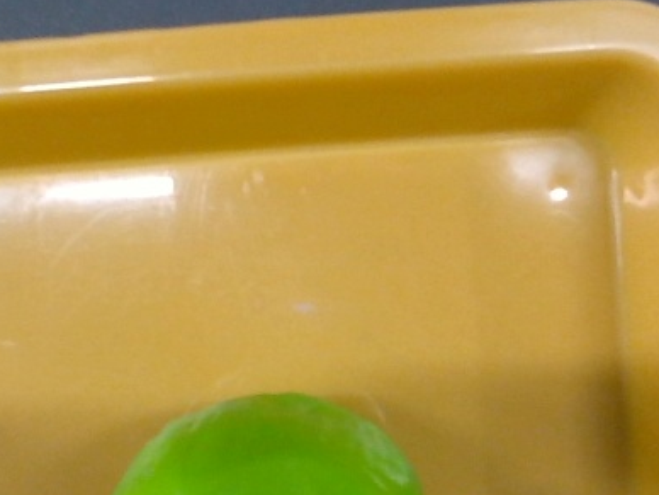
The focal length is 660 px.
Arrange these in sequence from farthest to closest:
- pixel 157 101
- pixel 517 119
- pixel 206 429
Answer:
pixel 517 119, pixel 157 101, pixel 206 429

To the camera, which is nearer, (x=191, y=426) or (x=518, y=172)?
(x=191, y=426)

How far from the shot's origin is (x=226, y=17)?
185mm

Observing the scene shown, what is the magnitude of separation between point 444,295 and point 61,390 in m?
0.11

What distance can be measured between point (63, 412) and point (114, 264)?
43 mm

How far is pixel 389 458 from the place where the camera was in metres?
0.13

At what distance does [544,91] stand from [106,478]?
154 mm

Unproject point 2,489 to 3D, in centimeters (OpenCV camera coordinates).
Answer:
(-9.1, 6.7, 17.3)

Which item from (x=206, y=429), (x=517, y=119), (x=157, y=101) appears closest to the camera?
(x=206, y=429)

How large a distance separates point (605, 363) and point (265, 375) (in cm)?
9.2

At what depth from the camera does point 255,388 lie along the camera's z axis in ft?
0.58

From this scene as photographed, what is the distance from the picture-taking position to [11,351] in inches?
6.90

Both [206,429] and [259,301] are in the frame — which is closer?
[206,429]

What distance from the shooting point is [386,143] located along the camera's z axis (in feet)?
0.60

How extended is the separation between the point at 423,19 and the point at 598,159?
6.4cm

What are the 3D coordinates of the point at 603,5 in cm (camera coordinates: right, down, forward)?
(6.3, -5.6, 15.9)

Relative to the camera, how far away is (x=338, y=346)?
0.586 feet

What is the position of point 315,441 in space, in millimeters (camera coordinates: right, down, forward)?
(-3, 38, 126)

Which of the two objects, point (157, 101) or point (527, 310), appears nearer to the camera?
point (157, 101)

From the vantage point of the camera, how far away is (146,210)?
0.18 metres

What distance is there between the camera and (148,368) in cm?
17.6

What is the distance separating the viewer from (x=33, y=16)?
18.3 cm

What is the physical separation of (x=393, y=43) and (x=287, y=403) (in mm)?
85
